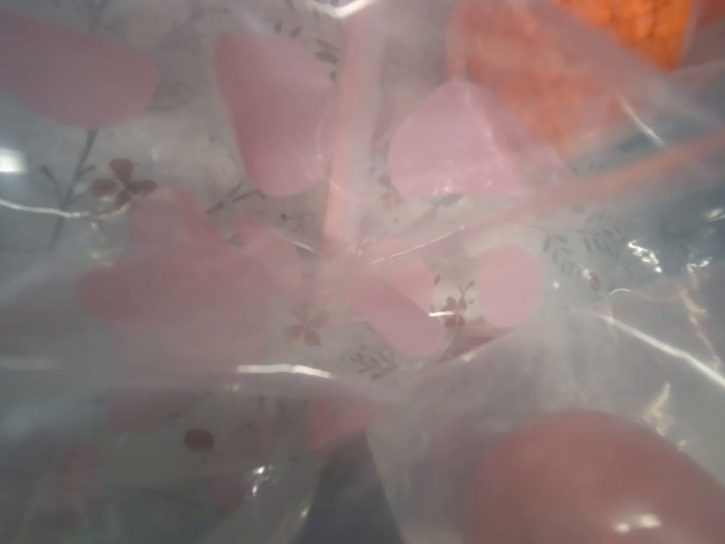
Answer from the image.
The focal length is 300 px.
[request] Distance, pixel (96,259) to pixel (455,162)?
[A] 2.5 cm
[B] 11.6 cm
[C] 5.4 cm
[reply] B
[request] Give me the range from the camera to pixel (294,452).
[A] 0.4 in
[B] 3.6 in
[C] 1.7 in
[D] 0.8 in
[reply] B
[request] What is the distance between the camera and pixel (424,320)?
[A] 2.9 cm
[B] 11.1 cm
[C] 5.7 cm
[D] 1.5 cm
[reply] B
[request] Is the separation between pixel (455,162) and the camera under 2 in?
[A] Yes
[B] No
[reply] B
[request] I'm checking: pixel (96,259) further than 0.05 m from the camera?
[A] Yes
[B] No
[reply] A
